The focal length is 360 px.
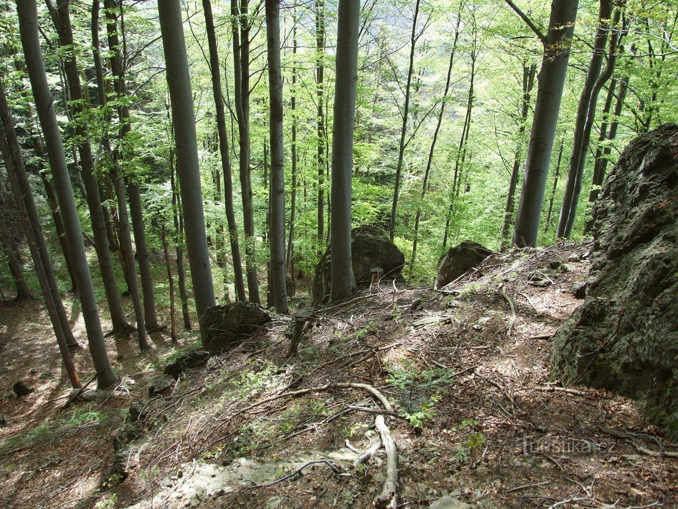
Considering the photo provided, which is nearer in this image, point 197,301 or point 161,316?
point 197,301

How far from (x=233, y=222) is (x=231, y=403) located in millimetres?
6361

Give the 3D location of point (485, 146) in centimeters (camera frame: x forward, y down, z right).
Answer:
(1612, -481, 652)

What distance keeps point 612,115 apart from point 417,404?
11.9 metres

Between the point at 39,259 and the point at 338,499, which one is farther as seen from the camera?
the point at 39,259

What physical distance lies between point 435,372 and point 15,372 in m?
13.1

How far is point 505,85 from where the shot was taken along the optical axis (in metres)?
14.1

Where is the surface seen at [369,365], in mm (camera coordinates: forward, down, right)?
(3969, 1218, 333)

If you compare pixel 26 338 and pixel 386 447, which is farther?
pixel 26 338

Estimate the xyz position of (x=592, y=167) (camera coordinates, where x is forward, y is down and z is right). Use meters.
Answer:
(16.70, -4.02, 11.70)

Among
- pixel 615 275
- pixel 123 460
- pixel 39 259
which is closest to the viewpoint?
pixel 615 275

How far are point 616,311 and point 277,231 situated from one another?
5899 mm

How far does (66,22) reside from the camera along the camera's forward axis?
8047 millimetres

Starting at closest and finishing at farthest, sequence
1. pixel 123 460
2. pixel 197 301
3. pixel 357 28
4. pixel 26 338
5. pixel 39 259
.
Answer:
pixel 123 460 < pixel 357 28 < pixel 197 301 < pixel 39 259 < pixel 26 338

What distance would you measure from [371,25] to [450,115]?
1052 cm

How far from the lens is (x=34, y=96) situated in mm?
6945

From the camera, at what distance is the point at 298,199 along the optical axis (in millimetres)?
16984

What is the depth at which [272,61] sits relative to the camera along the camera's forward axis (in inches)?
264

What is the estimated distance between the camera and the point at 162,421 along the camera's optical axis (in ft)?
14.7

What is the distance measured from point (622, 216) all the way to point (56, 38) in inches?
568

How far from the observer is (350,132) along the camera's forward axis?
236 inches

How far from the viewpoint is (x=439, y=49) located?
14570 mm

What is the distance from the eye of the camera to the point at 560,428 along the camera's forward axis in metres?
2.49
